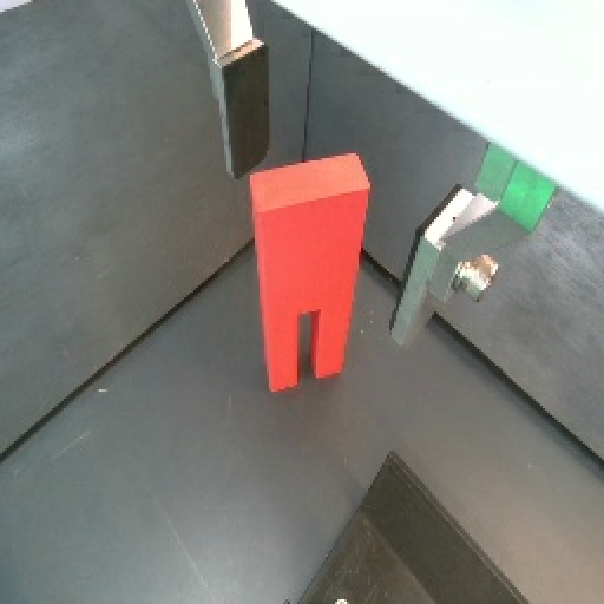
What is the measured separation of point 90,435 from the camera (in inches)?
11.53

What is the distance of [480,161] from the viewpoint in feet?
1.05

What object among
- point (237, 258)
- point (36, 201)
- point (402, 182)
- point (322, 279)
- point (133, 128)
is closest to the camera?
point (322, 279)

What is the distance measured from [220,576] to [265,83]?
0.766 ft

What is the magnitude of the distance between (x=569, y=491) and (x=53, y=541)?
1.238ft

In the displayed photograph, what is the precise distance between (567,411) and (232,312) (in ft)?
0.93

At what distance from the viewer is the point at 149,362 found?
32.4 centimetres

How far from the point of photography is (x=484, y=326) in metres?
0.31

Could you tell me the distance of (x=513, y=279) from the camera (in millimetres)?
305

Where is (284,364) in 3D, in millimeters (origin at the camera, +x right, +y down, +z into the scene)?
(-8, 35, 288)

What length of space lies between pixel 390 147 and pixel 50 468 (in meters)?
0.36

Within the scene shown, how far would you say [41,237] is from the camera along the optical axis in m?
0.29

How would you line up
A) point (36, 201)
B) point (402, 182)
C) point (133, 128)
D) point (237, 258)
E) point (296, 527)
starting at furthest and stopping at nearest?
point (237, 258), point (402, 182), point (133, 128), point (36, 201), point (296, 527)

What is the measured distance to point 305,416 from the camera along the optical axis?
30.2 centimetres

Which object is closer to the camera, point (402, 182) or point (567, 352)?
point (567, 352)

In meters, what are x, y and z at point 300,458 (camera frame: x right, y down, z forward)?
(0.005, 0.089, 0.286)

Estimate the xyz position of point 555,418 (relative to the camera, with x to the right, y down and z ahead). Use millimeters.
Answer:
(206, 67, 288)

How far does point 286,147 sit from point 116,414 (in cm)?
25.8

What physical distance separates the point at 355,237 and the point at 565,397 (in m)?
0.20

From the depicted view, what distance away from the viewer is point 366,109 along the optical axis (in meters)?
0.38

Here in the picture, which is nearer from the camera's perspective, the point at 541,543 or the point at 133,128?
the point at 541,543

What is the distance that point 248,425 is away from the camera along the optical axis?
29.8 centimetres

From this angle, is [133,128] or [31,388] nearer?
[31,388]
